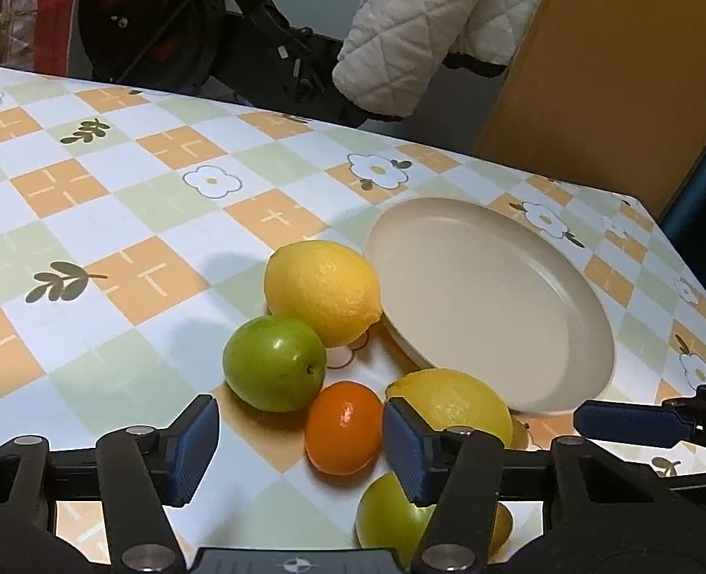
Operator: Out of the surface at [109, 354] and the surface at [591, 504], which one is the farther away?
Robot: the surface at [109, 354]
Operator: Depth of the surface at [445, 411] from the viewer? Use inches.
Robot: 9 in
Operator: Of the surface at [378, 103] and the surface at [264, 512], which has the smaller depth?
Robot: the surface at [264, 512]
Operator: Give me the depth of the surface at [311, 480]. Use inches.
Robot: 9 in
Operator: Check whether the distance from the camera to the surface at [343, 487] is below 5.6 in. Write 1 for yes and 0 for no.
Robot: 0
Operator: How far does the surface at [264, 512] sit from the surface at [378, 103]? Use inches.
Robot: 30 in
